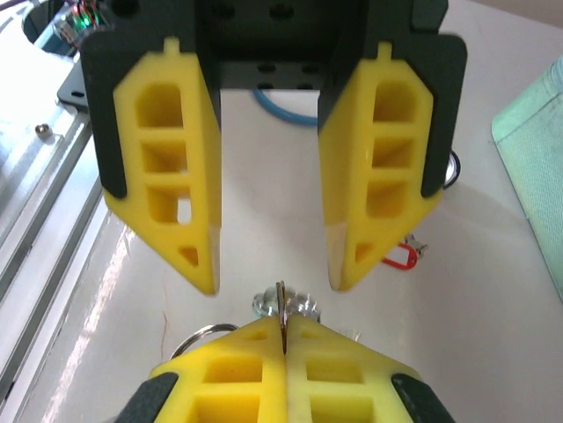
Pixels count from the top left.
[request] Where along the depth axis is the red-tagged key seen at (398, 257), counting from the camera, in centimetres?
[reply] 28.9 cm
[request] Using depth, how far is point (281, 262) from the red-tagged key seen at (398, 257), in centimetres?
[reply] 10.0 cm
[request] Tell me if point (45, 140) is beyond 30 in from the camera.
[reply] nope
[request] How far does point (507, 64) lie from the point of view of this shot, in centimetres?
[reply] 44.4 cm
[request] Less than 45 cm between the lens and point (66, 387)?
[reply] yep
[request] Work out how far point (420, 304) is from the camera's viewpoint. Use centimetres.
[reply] 27.8 cm
